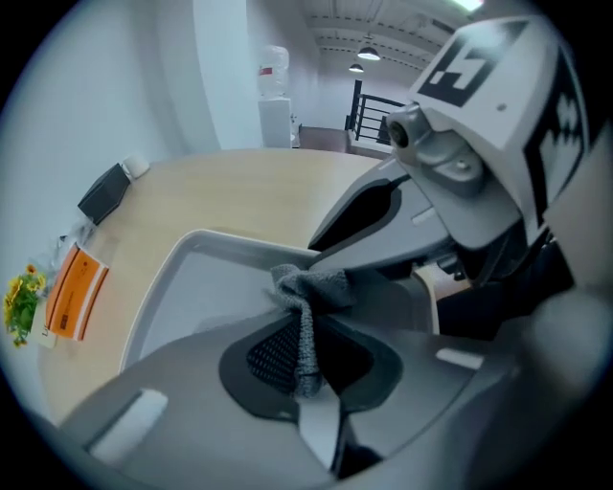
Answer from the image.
Input: how about the grey cloth, is it farther than 200 millimetres from the camera
Output: no
Input: Give me the range from the camera to the spot at pixel <246, 186>. In mm, please.
Output: The estimated depth of the spot at pixel <246, 186> from the camera is 242 millimetres.
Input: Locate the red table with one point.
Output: I can't see the red table here.
